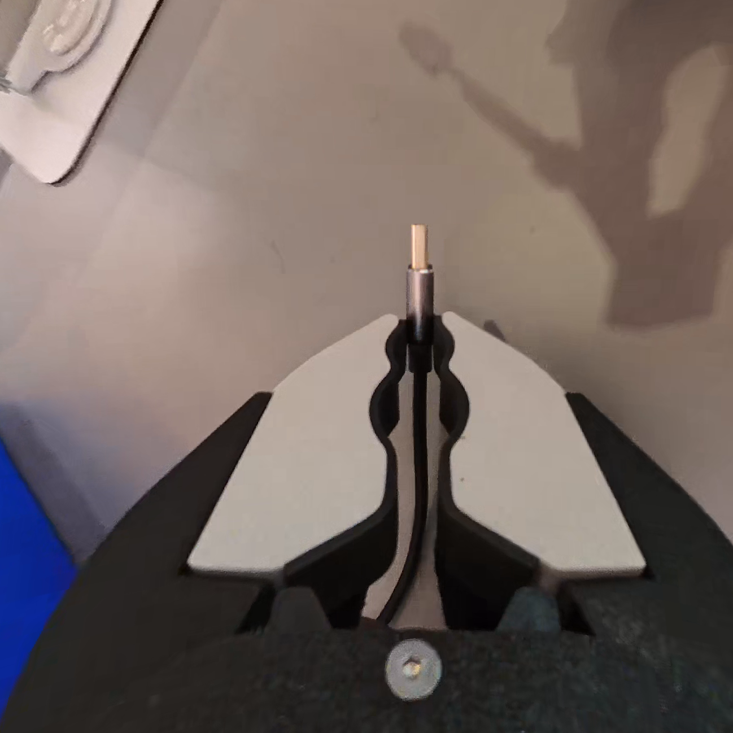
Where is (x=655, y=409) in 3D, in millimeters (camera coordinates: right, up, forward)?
(90, -13, 131)

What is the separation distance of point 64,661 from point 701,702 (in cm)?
7.1

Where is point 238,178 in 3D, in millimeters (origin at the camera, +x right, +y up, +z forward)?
(-66, 101, 248)

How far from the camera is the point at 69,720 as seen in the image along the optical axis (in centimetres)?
5.4

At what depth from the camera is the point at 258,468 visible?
0.266 feet

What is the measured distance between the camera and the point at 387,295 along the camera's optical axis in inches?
7.43

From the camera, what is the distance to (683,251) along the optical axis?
0.13 metres

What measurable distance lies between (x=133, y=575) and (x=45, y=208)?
37.1cm

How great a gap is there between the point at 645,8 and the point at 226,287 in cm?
21.2

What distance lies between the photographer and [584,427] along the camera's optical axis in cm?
8.2

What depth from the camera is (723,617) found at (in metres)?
0.05

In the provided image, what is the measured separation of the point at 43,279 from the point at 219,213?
163 mm

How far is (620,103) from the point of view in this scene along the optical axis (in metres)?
0.15

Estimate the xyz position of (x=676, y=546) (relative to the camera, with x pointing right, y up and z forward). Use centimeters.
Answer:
(4.5, -2.6, 6.1)

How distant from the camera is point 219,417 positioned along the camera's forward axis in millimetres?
228

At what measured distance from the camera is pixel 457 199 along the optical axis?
0.581 feet

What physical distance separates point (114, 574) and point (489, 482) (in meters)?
0.06

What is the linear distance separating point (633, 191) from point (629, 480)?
0.12m
